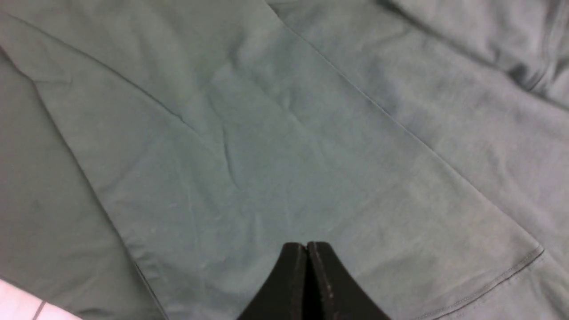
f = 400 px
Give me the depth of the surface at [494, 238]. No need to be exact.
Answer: About 29 centimeters.
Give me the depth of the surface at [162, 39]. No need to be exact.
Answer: About 29 centimeters.
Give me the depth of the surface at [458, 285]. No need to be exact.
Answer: About 29 centimeters.
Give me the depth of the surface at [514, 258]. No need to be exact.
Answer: About 29 centimeters.
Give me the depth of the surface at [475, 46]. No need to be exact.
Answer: About 30 centimeters.
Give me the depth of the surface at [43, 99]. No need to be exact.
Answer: About 28 centimeters.
